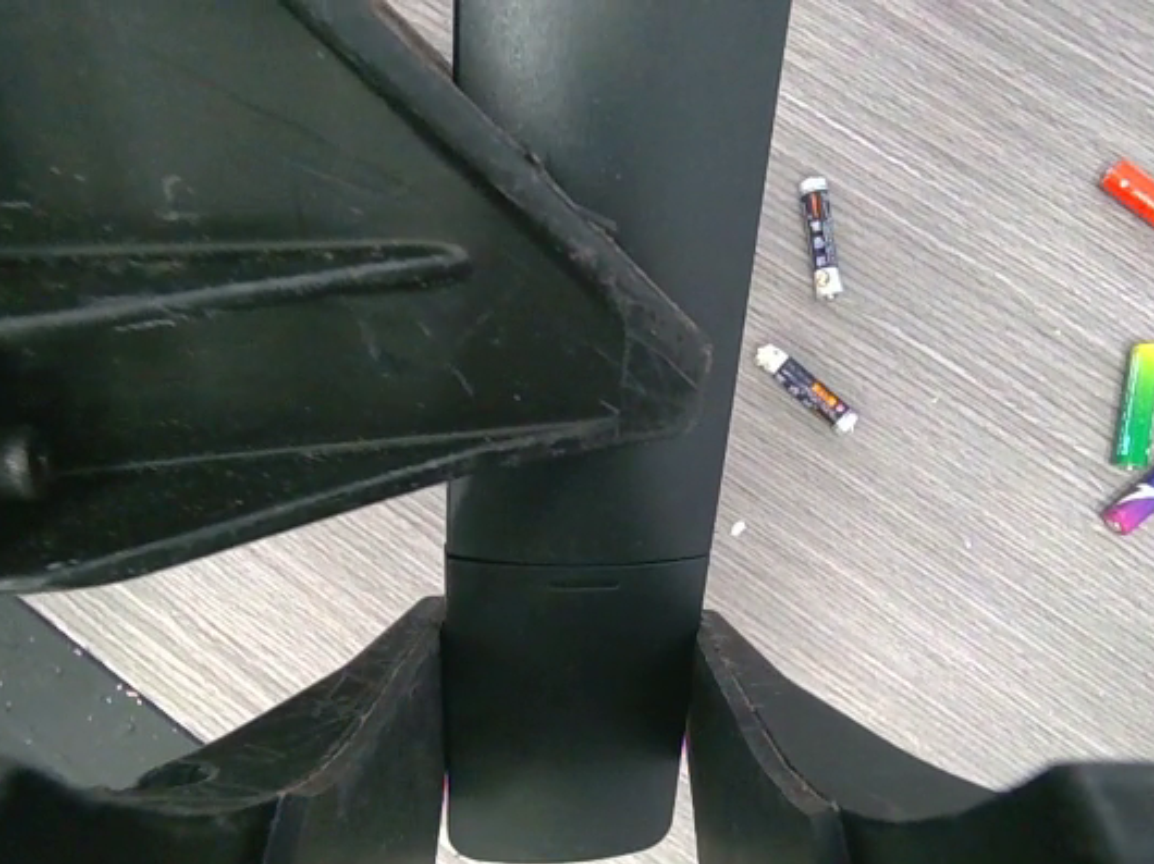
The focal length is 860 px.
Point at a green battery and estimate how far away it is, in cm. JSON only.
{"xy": [1144, 360], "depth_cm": 29.0}
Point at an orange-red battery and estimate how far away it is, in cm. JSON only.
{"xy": [1126, 183], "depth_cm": 29.0}
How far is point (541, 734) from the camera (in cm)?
12.6
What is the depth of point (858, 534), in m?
0.308
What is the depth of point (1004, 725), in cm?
30.3
